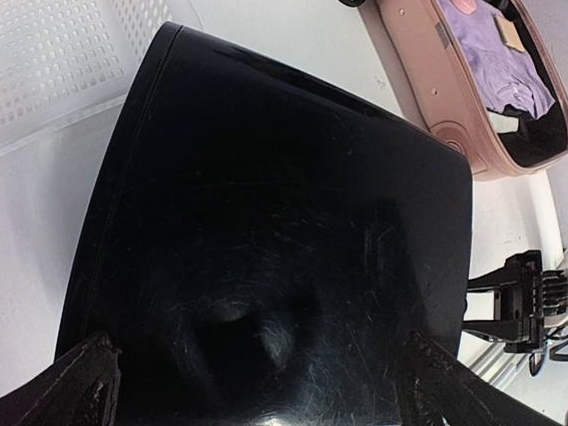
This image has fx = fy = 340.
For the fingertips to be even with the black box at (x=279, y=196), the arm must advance 5.3 cm.
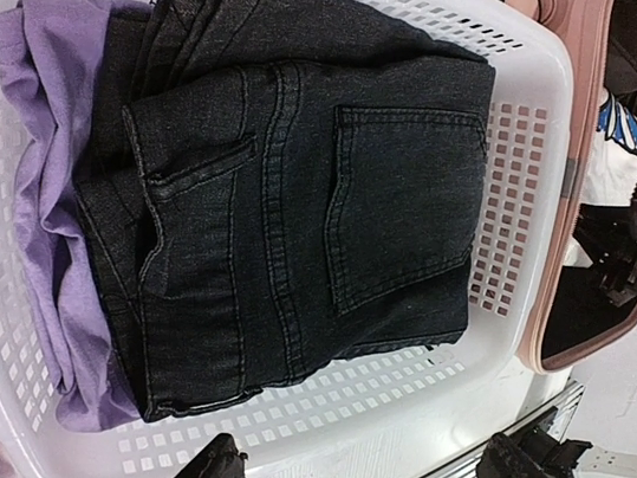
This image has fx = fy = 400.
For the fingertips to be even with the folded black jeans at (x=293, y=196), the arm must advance 13.9 cm.
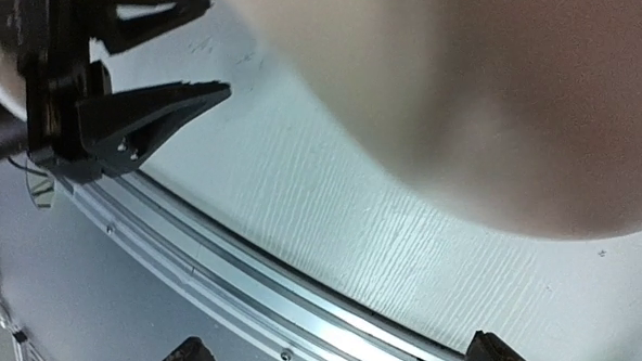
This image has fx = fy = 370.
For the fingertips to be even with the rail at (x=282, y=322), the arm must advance 16.2 cm.
